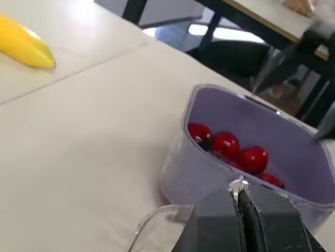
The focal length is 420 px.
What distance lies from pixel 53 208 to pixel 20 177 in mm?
37

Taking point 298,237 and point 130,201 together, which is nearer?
point 298,237

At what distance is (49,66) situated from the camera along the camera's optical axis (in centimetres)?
46.5

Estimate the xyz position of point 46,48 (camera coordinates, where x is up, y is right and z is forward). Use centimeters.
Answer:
(8.1, -12.8, 46.5)

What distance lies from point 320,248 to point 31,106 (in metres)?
0.367

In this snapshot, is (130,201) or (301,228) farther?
(130,201)

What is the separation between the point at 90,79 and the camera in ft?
1.608

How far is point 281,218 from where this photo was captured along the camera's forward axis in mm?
72

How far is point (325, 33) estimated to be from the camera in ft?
1.112

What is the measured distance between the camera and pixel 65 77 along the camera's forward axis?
0.473 metres

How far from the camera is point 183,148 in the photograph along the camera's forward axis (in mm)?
318

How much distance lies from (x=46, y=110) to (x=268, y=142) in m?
0.222

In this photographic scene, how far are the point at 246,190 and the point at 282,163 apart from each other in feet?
1.195

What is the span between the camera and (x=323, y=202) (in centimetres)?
32.8

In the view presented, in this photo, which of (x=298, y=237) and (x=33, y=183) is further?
(x=33, y=183)

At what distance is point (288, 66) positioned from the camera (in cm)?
40.8

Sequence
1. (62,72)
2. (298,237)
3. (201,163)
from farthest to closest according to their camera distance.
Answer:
(62,72), (201,163), (298,237)

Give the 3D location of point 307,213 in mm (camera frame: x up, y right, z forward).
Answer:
(-65, 105, 303)

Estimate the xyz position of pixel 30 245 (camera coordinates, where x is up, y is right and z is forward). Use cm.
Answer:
(-7.6, -8.7, 26.6)

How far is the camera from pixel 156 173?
386 mm

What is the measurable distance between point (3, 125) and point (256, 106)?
0.234 meters

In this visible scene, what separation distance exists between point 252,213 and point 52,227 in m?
0.237

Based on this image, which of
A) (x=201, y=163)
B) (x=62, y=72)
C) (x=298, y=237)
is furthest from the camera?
(x=62, y=72)
